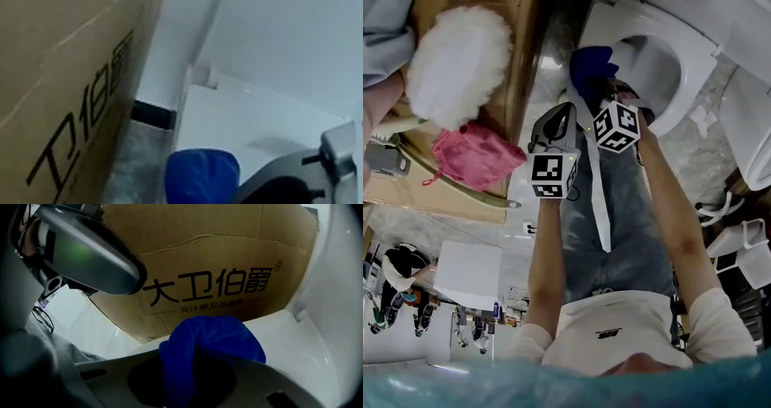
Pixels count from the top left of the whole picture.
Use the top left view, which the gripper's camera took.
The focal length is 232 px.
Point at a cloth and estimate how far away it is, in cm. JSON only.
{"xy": [200, 180], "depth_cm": 19.1}
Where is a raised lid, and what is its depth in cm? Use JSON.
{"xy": [334, 2], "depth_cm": 30.8}
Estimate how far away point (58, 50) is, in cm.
12.7
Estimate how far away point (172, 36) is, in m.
0.600
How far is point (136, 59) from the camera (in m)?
0.444
